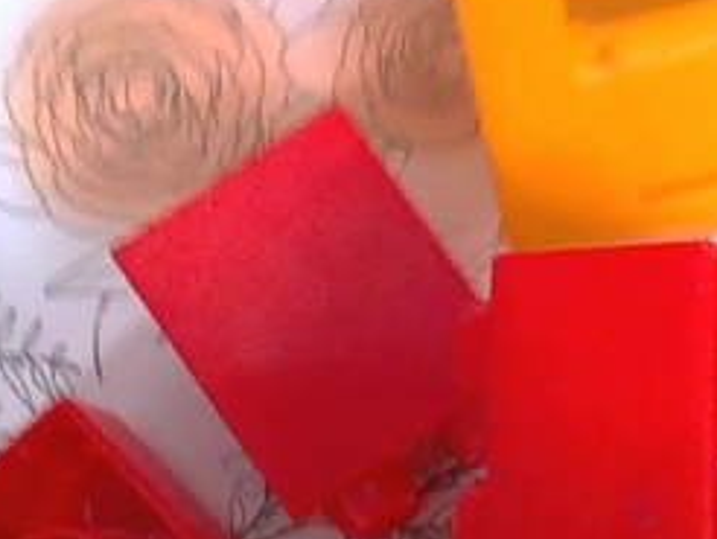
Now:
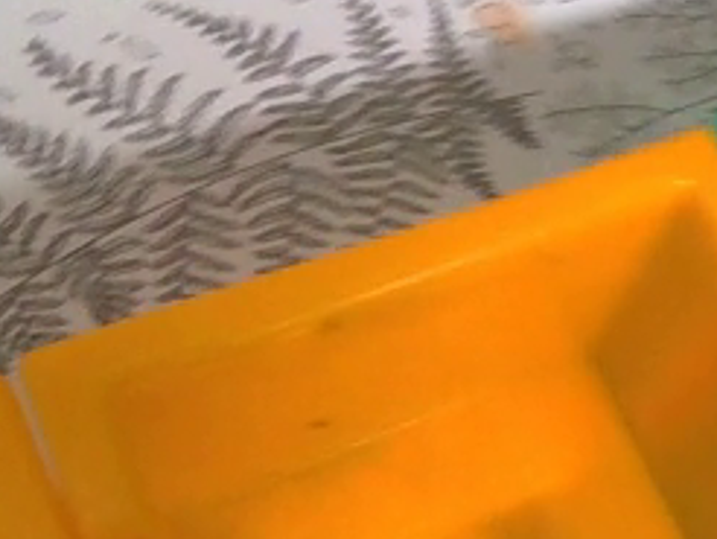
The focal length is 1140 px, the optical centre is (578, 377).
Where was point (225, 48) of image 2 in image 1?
out of view
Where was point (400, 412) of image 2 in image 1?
out of view
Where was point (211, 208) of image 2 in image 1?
out of view
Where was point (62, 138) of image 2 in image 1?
out of view
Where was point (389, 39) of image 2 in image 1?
out of view
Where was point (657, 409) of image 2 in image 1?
out of view
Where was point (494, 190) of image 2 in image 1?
out of view
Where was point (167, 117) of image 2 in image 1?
out of view
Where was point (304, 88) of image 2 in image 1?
out of view
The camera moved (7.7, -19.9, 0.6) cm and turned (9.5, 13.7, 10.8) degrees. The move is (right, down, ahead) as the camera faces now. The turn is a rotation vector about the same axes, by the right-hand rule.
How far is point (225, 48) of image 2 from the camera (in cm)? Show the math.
Same point in image 1: out of view, so can't triangulate
Estimated depth ≈ 27.1 cm
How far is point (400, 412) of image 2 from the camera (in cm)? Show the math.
Same point in image 1: out of view, so can't triangulate
Estimated depth ≈ 23.6 cm
